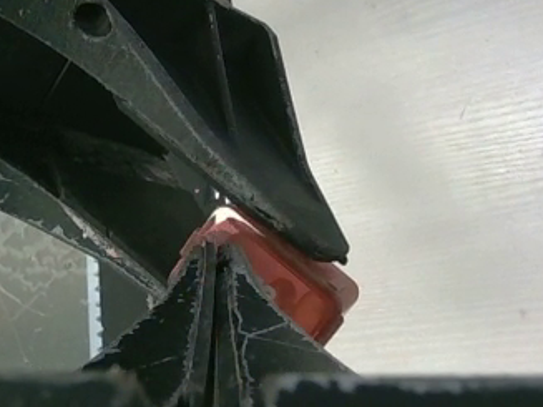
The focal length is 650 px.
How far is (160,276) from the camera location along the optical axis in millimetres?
166

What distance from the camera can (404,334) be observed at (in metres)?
0.361

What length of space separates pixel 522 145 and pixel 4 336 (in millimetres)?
401

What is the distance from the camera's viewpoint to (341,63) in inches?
15.83

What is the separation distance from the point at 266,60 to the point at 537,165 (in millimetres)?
207

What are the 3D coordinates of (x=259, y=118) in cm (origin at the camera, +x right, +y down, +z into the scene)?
(-0.3, -2.3, 17.8)

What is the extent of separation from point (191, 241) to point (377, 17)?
283mm

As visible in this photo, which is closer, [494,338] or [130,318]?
[494,338]

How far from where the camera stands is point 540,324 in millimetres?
330

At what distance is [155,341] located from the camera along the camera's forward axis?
0.292 ft

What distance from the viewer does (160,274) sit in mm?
166

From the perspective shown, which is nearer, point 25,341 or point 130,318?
point 130,318

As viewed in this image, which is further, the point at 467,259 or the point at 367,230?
the point at 367,230

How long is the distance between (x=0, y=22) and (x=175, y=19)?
1.80 inches

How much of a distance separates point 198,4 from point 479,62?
0.231 metres

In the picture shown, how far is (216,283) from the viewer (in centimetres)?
11.7

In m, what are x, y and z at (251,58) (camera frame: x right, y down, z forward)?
(-0.006, -0.042, 0.189)

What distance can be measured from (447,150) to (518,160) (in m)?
0.037

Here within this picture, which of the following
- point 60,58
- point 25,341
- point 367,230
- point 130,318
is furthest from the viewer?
point 25,341

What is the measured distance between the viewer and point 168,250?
0.576ft

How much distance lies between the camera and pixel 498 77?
0.356m

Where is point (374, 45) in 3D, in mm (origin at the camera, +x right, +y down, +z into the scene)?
(62, -95, 393)

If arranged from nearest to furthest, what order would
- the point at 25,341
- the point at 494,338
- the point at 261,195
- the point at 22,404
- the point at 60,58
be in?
the point at 22,404
the point at 261,195
the point at 60,58
the point at 494,338
the point at 25,341
